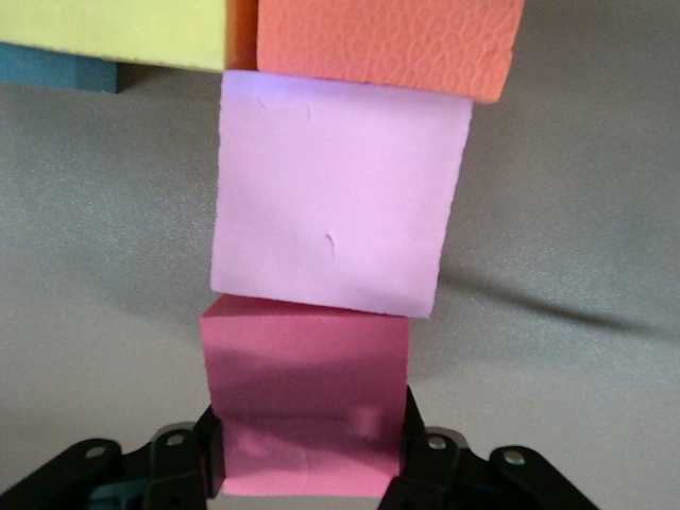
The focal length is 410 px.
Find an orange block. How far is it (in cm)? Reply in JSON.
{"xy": [432, 45], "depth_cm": 9.4}
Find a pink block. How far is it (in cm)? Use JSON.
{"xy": [338, 170], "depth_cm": 10.6}
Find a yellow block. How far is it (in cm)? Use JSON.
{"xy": [194, 34], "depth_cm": 9.6}
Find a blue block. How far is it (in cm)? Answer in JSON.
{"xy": [29, 66], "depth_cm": 11.6}
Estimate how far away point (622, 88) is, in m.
0.15
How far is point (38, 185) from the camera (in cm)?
17.1
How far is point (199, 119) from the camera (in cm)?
16.0
